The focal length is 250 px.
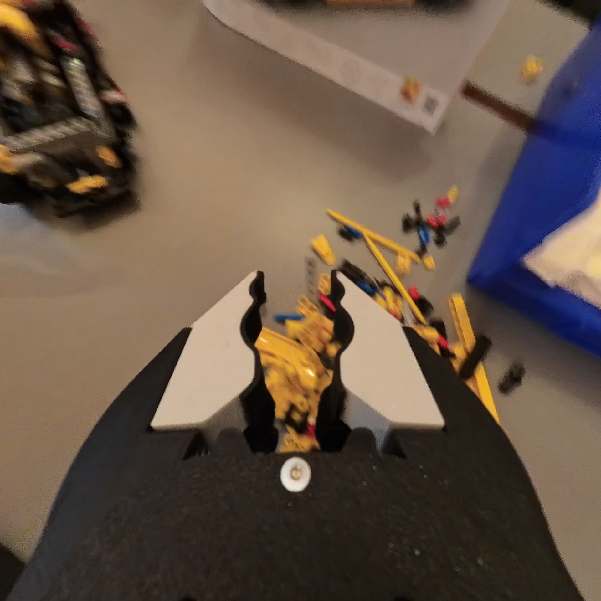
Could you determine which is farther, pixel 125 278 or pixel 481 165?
pixel 481 165

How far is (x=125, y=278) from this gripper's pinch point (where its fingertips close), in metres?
0.147

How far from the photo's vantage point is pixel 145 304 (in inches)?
7.76

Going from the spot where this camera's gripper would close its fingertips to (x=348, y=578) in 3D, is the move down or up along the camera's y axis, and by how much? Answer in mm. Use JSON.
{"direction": "down", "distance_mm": 57}

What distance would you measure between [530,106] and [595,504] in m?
0.355

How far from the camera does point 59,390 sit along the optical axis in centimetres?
18.1

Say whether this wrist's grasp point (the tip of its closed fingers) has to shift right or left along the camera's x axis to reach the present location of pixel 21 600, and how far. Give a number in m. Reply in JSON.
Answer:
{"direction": "left", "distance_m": 0.042}

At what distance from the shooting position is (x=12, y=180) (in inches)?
7.18

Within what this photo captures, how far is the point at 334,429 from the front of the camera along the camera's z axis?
6.82 inches

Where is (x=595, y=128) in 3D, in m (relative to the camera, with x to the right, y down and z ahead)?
(0.167, -0.097, 0.143)

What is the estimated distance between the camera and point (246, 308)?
103 mm

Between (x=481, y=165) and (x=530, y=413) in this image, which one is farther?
(x=481, y=165)

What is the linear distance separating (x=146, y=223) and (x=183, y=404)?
19.8 centimetres

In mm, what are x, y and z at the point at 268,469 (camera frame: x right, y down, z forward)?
(-6, 34, 50)

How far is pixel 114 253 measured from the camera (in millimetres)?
205

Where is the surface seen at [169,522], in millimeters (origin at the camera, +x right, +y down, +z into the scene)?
(-23, 38, 43)

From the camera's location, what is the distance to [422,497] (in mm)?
46

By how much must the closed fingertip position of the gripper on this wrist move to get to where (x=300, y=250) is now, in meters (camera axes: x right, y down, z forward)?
(0.001, -0.027, 0.062)

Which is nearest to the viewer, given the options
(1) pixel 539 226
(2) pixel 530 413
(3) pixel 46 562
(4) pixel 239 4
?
(3) pixel 46 562

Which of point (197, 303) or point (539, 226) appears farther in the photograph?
point (197, 303)

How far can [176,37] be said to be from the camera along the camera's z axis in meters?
0.254

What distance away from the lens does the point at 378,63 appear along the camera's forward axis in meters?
0.226

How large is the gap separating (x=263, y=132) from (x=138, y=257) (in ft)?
0.521

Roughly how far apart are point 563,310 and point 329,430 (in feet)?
0.557

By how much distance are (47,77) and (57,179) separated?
7.1 cm

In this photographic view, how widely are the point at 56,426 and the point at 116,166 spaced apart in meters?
0.197

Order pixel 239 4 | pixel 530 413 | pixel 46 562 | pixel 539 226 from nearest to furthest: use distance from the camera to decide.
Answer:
pixel 46 562
pixel 539 226
pixel 530 413
pixel 239 4
